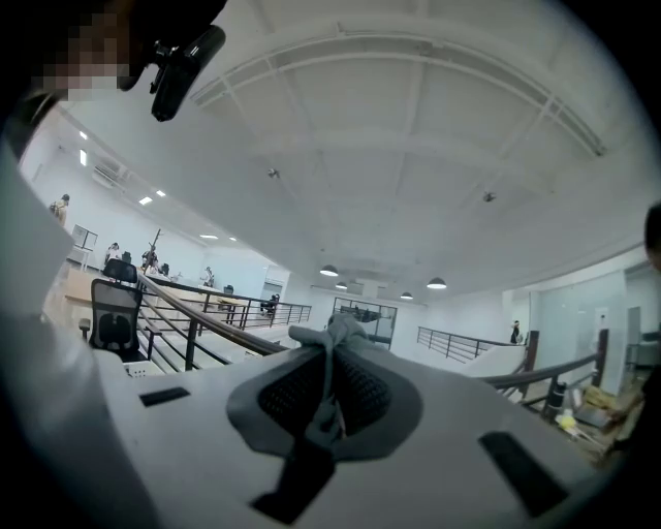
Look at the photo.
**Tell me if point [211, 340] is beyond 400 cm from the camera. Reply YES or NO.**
NO

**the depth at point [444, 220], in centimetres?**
about 296.7 cm

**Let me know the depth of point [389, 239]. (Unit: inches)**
about 164.1 in

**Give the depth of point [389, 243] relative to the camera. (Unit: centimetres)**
about 432.0 cm

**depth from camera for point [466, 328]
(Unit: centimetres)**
about 380.3 cm

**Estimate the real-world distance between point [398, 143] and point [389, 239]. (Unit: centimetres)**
about 263.7 cm

